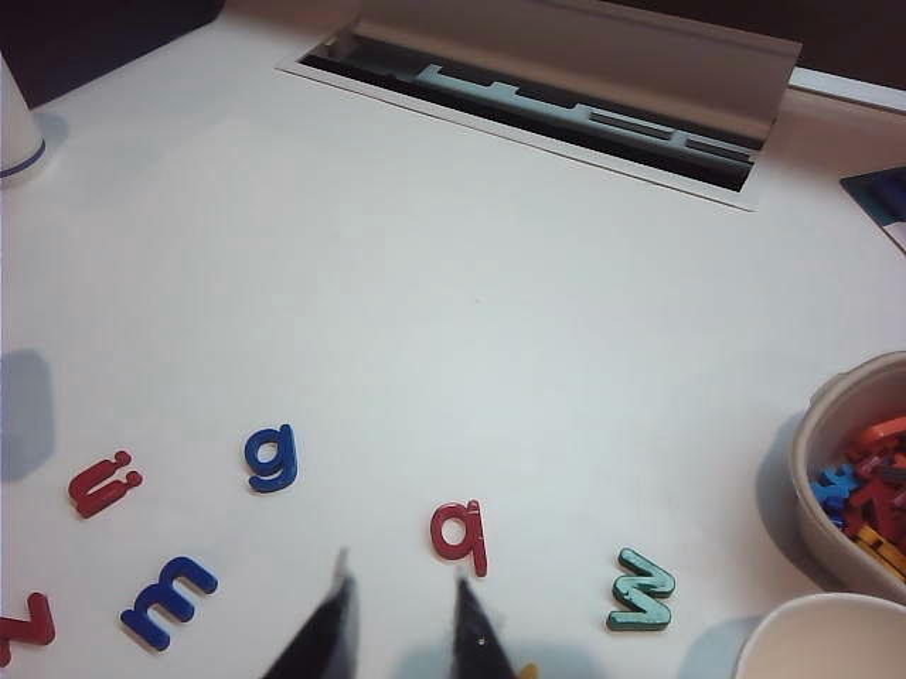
does the gripper need to shift right to line up with the bowl @ [844, 412]
Reply YES or NO. -> YES
How far away does the bowl @ [844, 412] sit from the point where this was shot? Roughly is fine. -> The depth is 27 centimeters.
